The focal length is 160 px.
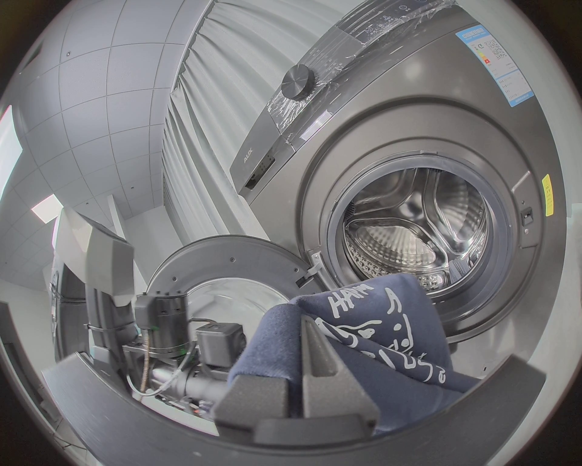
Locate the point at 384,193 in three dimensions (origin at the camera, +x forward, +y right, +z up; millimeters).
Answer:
(463, 300, 125)

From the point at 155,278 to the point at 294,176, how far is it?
365mm

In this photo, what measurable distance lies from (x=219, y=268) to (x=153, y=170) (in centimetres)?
367.7

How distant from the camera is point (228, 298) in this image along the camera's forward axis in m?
0.295

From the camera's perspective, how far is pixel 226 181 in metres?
1.233

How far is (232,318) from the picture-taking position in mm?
285

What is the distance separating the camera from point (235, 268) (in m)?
0.304

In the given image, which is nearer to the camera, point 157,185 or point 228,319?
point 228,319

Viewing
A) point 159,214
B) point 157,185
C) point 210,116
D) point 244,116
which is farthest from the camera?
point 159,214

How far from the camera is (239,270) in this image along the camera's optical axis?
12.01 inches

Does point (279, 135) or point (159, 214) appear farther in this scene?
point (159, 214)

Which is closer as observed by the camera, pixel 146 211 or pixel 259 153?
pixel 259 153

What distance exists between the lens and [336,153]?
235 mm

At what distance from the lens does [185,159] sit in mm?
1434

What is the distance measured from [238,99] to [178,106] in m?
1.225

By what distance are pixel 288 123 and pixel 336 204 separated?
0.165 m

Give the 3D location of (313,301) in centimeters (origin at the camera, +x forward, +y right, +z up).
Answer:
(9.5, 1.4, -4.4)

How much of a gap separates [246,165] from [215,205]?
1.116 metres

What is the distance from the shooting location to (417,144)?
0.517ft

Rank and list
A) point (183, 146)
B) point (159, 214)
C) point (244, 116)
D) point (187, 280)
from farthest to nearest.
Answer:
1. point (159, 214)
2. point (183, 146)
3. point (244, 116)
4. point (187, 280)

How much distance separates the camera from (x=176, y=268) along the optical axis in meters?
0.275

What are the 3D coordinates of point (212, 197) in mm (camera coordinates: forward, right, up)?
(1302, -706, 304)

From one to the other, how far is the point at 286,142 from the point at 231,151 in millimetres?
1007
